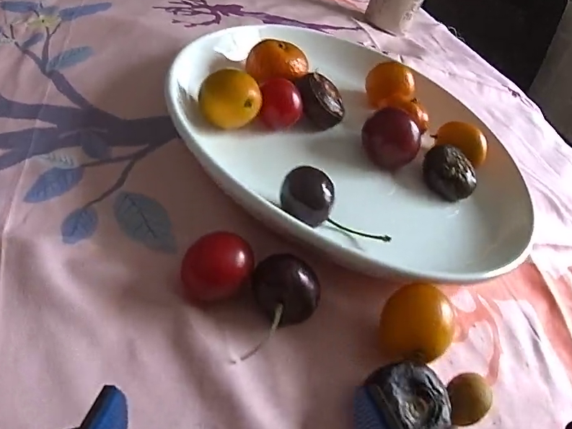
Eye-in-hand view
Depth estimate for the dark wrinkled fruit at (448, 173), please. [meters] 0.257 meters or so.
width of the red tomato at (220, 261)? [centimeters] roughly 3.0 centimeters
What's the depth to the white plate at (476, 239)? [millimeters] I'd say 251 millimeters.
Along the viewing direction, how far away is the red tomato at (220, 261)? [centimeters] 17.9 centimeters from the camera.
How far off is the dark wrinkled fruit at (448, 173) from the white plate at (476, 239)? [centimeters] Around 4.6 centimeters.
